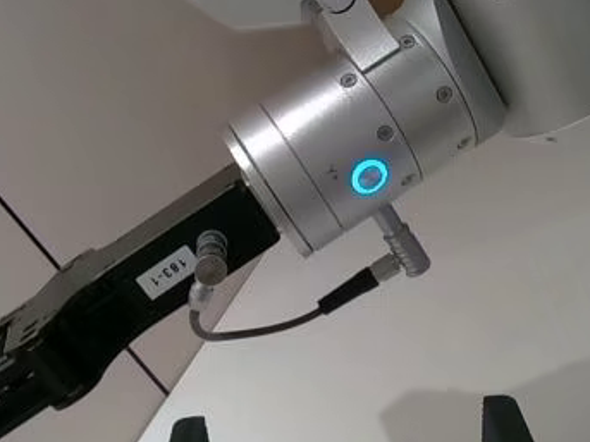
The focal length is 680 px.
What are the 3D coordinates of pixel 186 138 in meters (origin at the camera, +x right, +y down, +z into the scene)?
(-0.104, -0.080, 0.657)

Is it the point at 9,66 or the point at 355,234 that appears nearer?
the point at 9,66

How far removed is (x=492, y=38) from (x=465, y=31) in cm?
1.1

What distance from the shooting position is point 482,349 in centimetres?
46.7

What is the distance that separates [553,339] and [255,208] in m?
0.295

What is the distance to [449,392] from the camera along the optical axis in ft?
1.472

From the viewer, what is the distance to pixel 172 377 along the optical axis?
60.8cm

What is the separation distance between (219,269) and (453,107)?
97 millimetres

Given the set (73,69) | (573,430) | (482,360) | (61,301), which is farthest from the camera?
(73,69)

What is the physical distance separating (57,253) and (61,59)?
0.161 metres

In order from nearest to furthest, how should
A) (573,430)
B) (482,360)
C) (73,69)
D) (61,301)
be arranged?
(61,301) → (573,430) → (482,360) → (73,69)

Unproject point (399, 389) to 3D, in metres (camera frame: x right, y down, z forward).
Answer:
(0.073, 0.117, 0.472)

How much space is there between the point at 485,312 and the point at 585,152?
20.7cm

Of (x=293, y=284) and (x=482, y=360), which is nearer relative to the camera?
(x=482, y=360)

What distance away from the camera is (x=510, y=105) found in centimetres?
24.7

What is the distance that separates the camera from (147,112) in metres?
0.625

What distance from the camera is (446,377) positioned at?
46.1 centimetres

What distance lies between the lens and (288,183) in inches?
8.93

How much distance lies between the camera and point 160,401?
23.39 inches

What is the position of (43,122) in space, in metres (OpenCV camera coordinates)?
(-0.200, -0.078, 0.542)

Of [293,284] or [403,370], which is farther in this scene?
[293,284]

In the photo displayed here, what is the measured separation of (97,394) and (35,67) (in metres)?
0.266

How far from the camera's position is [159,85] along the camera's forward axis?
2.098 ft
